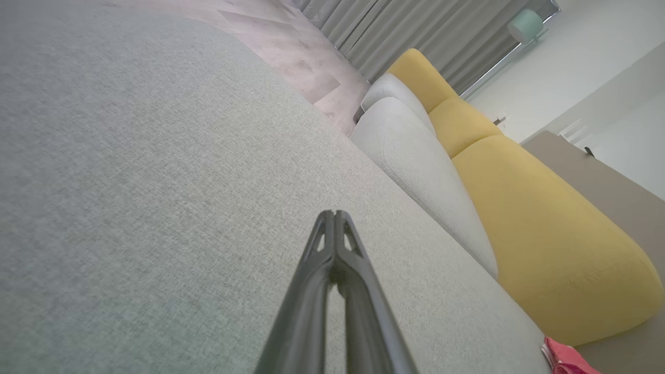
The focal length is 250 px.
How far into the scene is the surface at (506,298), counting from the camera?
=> It's 49.4 cm away.
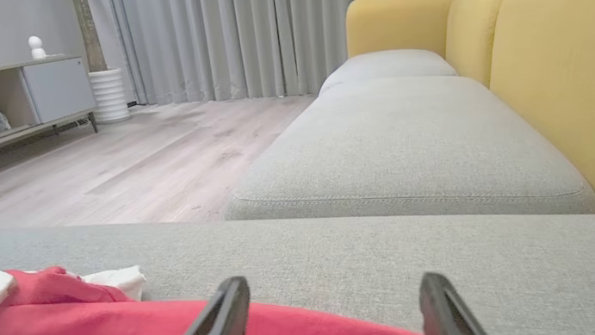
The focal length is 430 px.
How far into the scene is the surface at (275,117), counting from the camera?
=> It's 300.3 cm away.
